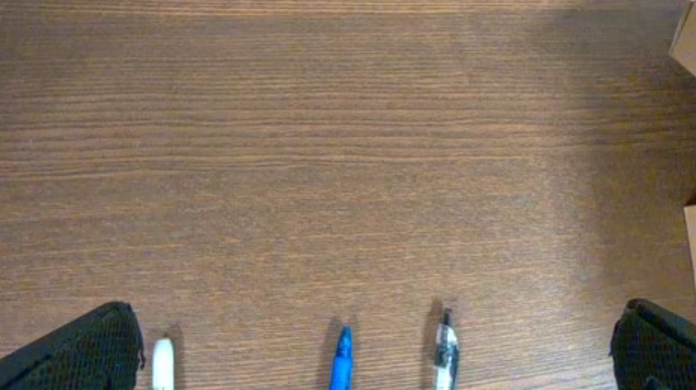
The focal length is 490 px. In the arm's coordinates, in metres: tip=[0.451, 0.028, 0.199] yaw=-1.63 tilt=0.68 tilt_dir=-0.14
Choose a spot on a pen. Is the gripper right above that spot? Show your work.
Pen: at (446, 354)
Spot straight below the gripper: (361, 285)
Error right in the image: about 0.051 m
Error up in the image: about -0.039 m
Image right, in the arm's axes = (cos(yaw), sin(yaw)) = (cos(-1.63), sin(-1.63)) = (-0.059, -0.998)
Image up, in the arm's axes = (-sin(yaw), cos(yaw)) = (0.998, -0.059)
Move = error right * image right + error up * image up = 0.051 * (-0.059, -0.998) + (-0.039) * (0.998, -0.059) = (-0.042, -0.049) m
Target = tip + move = (0.451, 0.028) + (-0.042, -0.049) = (0.409, -0.021) m
Distance to move = sqrt((-0.042)^2 + (-0.049)^2) = 0.065 m
Lined up (within 0.02 m)? 0.065 >= 0.02, so no
